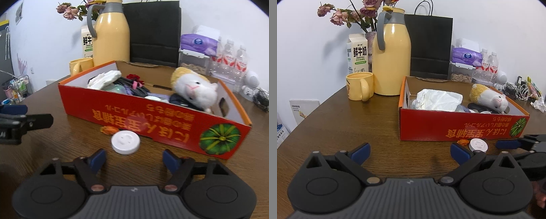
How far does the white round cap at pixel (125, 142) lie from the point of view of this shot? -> 0.172 m
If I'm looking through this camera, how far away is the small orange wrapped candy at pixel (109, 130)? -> 0.192 m
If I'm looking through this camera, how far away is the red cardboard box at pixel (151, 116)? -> 0.158 m
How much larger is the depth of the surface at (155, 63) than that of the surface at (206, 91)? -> 0.289 m
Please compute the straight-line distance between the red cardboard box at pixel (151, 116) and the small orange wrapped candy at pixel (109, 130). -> 0.072 m
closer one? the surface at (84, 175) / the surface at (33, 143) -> the surface at (84, 175)
